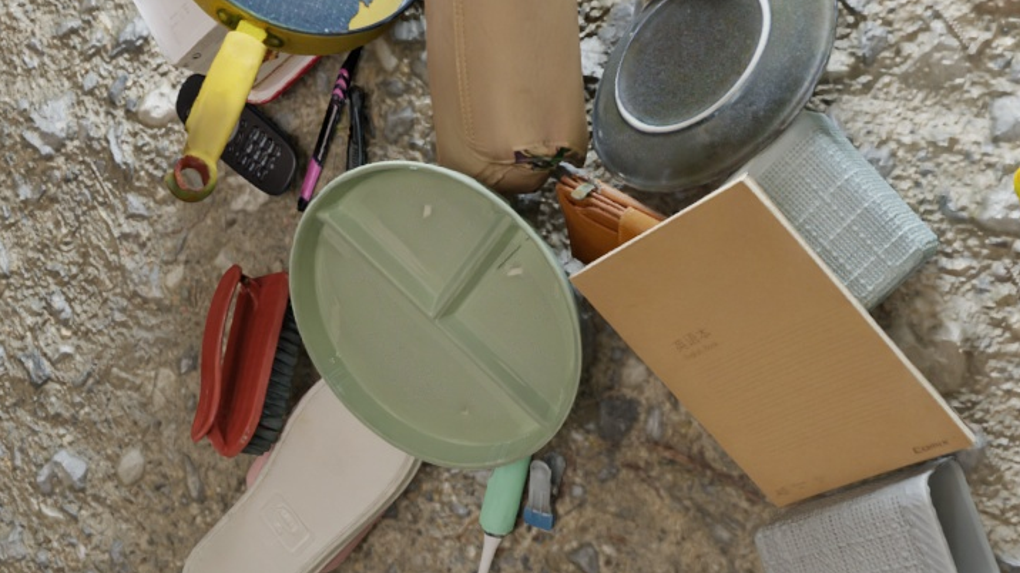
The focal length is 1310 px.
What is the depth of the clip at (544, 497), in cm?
94.1
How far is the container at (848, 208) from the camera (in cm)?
79.6
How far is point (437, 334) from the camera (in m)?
0.883
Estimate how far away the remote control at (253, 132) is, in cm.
104.8
